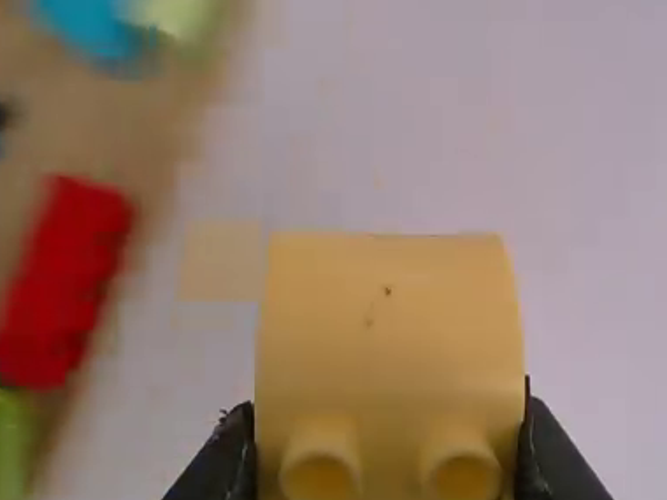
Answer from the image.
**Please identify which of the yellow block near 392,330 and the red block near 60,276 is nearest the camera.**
yellow block

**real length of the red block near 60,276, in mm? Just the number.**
68

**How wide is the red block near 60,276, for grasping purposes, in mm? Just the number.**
29

